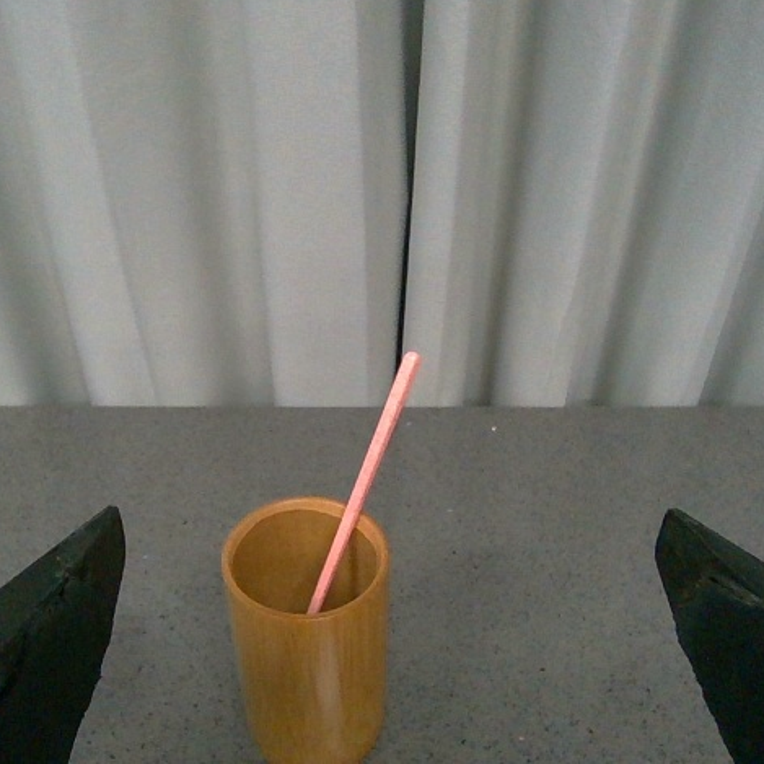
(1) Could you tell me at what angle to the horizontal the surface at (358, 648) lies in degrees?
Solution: 90 deg
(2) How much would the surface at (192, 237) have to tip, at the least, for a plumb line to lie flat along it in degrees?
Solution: 3 deg
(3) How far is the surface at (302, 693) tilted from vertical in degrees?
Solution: 1 deg
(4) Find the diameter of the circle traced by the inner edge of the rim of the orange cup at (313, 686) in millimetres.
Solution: 68 millimetres
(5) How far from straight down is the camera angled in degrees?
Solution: 61 deg
